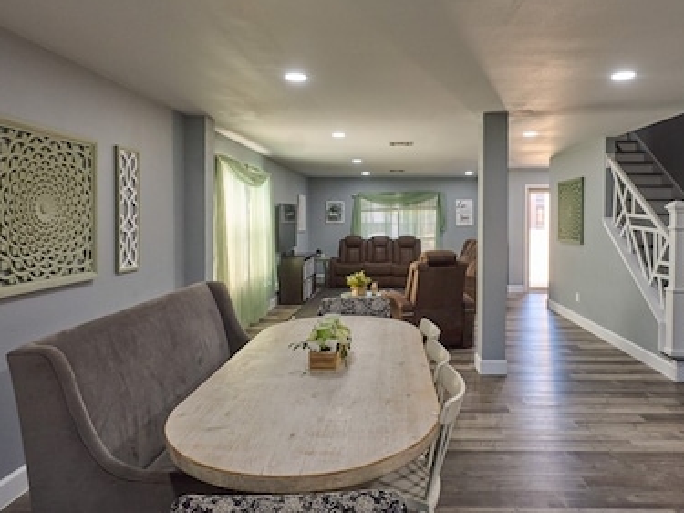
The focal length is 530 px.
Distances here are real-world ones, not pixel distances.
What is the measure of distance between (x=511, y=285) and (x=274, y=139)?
5741 millimetres

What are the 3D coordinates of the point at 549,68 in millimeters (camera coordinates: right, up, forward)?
(1250, 1126, 3016)

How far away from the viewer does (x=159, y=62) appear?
3.14m

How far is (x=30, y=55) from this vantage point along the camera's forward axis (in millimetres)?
2841

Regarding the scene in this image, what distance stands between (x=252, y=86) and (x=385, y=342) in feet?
6.68

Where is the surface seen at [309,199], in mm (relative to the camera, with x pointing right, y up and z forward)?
(-649, 1220, 11331)

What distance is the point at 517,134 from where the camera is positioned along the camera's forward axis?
5492mm

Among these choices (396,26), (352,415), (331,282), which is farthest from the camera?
(331,282)

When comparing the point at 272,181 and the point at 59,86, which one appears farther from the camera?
the point at 272,181

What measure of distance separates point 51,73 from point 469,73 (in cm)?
238

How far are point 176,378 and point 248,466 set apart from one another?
1.29 metres

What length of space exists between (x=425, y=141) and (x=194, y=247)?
2.86 m

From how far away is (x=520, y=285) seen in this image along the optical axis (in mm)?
9838

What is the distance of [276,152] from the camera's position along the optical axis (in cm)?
739

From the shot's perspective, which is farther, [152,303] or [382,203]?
[382,203]

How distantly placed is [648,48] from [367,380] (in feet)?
7.36

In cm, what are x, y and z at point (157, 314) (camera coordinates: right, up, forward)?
(-85, -27, 261)

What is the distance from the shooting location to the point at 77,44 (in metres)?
2.86

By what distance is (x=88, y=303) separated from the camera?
3451mm

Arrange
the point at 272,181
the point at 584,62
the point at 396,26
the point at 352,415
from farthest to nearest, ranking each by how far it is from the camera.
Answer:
the point at 272,181 → the point at 584,62 → the point at 396,26 → the point at 352,415

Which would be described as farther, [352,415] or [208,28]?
[208,28]

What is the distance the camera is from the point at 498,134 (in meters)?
4.41

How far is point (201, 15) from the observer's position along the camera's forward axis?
2381 millimetres
